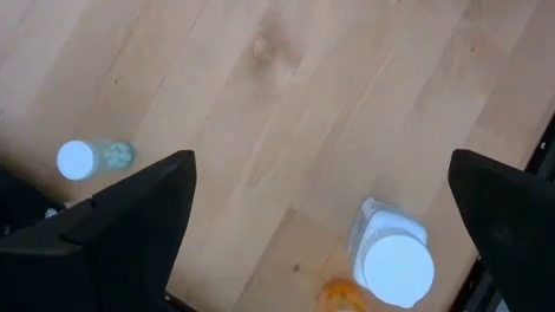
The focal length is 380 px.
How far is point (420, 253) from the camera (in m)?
0.213
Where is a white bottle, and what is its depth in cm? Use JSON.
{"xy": [87, 157], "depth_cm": 25.6}
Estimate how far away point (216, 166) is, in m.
0.311
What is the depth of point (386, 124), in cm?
30.2
